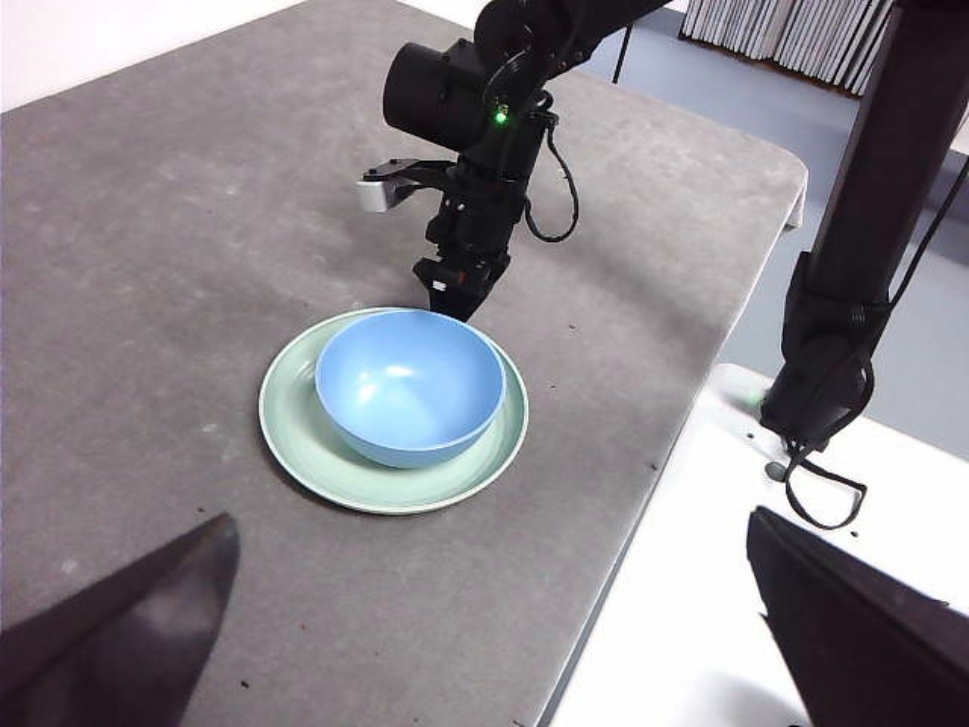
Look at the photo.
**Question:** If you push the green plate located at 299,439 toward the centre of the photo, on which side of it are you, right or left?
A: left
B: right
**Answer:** A: left

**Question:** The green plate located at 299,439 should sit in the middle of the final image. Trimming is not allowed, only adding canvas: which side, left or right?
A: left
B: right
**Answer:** A: left

